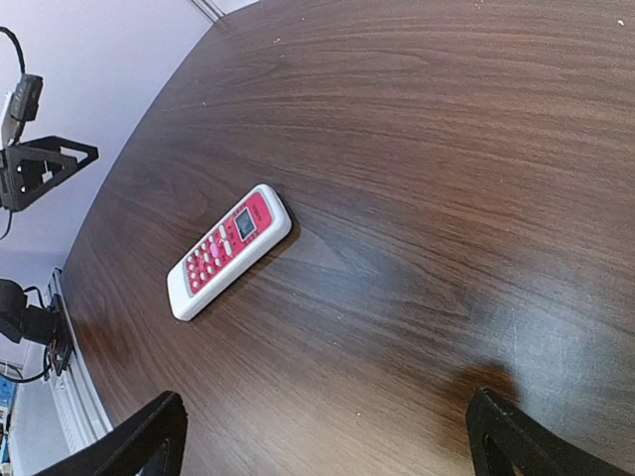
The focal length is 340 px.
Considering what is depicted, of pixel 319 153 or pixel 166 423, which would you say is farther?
pixel 319 153

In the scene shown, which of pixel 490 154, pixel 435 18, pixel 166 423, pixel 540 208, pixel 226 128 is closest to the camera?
pixel 166 423

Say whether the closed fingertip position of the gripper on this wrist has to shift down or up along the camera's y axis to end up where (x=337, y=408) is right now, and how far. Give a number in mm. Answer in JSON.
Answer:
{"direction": "down", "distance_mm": 46}

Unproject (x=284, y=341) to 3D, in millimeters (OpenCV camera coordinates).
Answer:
(-25, 70, 216)

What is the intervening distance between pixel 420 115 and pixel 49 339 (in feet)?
2.077

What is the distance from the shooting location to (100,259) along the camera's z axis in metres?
0.444

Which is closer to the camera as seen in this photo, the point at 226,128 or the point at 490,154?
the point at 490,154

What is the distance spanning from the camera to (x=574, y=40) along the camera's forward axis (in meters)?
0.182

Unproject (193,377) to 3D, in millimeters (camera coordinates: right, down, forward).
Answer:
(-105, 116, 246)

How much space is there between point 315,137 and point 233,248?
0.117 m

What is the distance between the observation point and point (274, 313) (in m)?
0.230

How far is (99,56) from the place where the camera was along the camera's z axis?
0.539 m

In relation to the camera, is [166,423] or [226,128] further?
[226,128]

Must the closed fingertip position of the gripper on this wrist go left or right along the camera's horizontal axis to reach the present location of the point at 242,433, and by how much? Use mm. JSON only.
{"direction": "left", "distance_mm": 57}

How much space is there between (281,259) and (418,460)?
0.164 meters

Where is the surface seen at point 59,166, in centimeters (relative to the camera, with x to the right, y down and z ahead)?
(-27.0, -7.2, 26.6)

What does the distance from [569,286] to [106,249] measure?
1.811 ft

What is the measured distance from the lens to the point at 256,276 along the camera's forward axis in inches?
9.95

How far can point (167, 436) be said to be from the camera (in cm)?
7.7

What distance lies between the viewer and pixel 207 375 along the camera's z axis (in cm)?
23.9

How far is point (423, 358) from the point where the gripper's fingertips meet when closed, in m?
0.091

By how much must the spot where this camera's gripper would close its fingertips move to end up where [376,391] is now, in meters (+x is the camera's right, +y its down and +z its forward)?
(0.028, 0.031, 0.080)

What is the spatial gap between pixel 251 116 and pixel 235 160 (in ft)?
0.199

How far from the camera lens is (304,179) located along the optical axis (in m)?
0.267

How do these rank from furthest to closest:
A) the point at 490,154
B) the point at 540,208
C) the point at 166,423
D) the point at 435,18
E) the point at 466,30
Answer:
the point at 435,18
the point at 466,30
the point at 490,154
the point at 540,208
the point at 166,423

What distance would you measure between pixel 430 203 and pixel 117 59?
729 millimetres

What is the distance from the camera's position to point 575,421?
11.1cm
